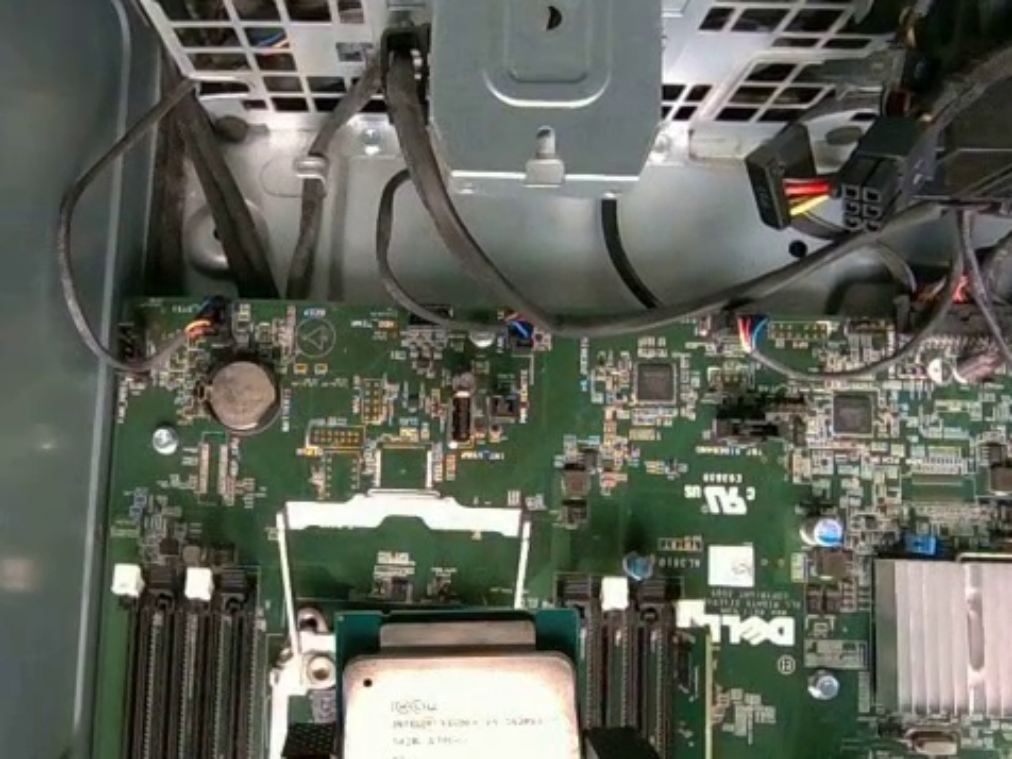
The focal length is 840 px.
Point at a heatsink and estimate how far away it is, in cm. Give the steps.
Pixel: (968, 649)
Opposite edges: (968, 564), (968, 715)
Size in pixels = 715 − 564 = 151 px
Real size ≈ 4.1 cm
Distance from the camera = focal length × real size / size in pixels = 840 × 4.1 / 151 = 22.8 cm
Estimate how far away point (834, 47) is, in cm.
21.8
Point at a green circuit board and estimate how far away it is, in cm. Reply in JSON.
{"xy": [651, 447], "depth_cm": 24.9}
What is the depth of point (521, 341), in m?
0.239
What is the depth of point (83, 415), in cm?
24.1
